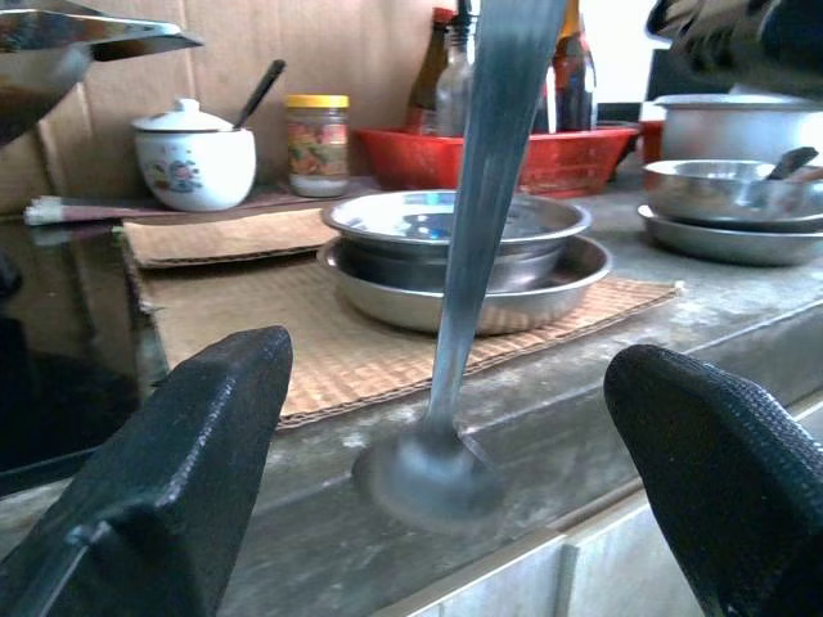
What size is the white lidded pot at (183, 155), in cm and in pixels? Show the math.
Real size: about 12.0 cm
Opposite edges: (137, 160), (255, 149)
Size in the image = sqrt((255 - 137)^2 + (160 - 149)^2) = 119 px
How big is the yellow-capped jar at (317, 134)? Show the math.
Real size: about 11.7 cm
Opposite edges: (317, 95), (319, 196)
Size in the image = sqrt((319 - 317)^2 + (196 - 95)^2) = 101 px
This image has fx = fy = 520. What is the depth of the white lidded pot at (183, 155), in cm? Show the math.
Distance from the camera = focal length * real size / size in the image = 520 * 12.0 / 119 = 52.4 cm
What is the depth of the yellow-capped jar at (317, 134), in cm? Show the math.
Distance from the camera = focal length * real size / size in the image = 520 * 11.7 / 101 = 60.2 cm
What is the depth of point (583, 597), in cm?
29.9
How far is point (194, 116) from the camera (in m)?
0.550
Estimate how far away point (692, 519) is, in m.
0.076
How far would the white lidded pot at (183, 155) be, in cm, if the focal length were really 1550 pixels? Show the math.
Distance from the camera = focal length * real size / size in the image = 1550 * 12.0 / 119 = 156.3 cm
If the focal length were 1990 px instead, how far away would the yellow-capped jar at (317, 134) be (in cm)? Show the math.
Distance from the camera = focal length * real size / size in the image = 1990 * 11.7 / 101 = 230.5 cm
